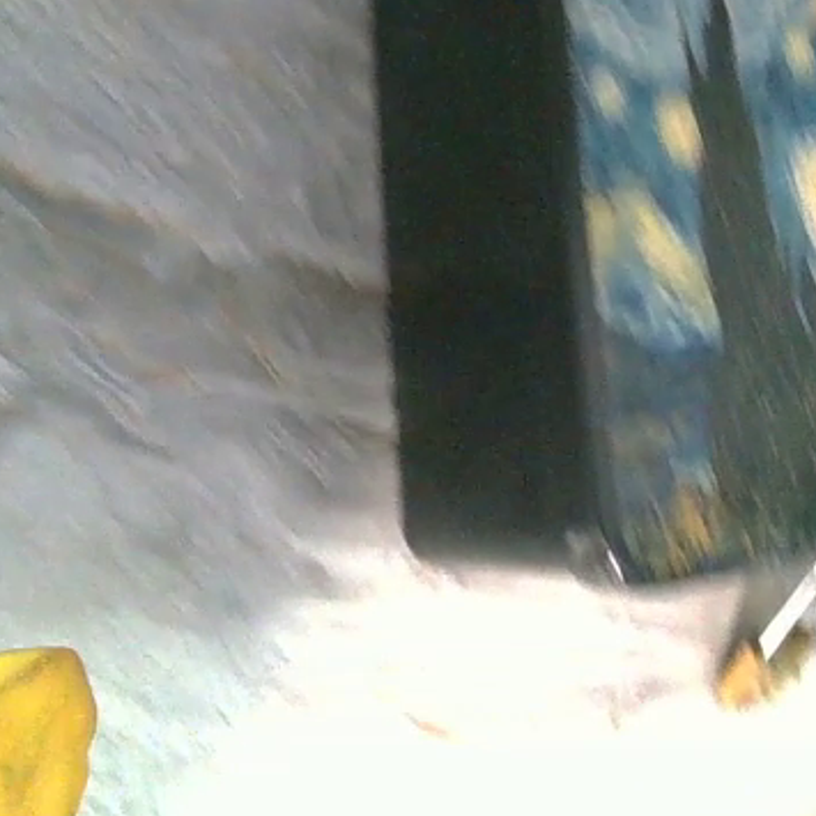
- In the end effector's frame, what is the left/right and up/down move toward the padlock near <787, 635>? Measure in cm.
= right 8.2 / down 13.4
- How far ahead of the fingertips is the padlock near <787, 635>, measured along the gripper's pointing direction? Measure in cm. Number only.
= 15.5
